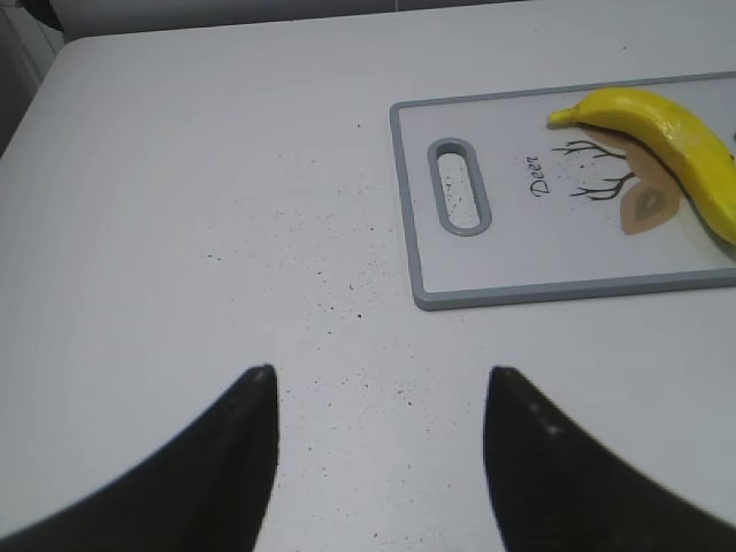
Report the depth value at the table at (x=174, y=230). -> The camera is 45.6 centimeters from the table at (x=174, y=230).
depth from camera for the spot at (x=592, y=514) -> Maybe 6.8 centimeters.
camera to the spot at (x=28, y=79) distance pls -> Its depth is about 65.0 centimeters.
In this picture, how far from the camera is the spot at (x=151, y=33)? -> The camera is 64.8 centimeters from the spot at (x=151, y=33).
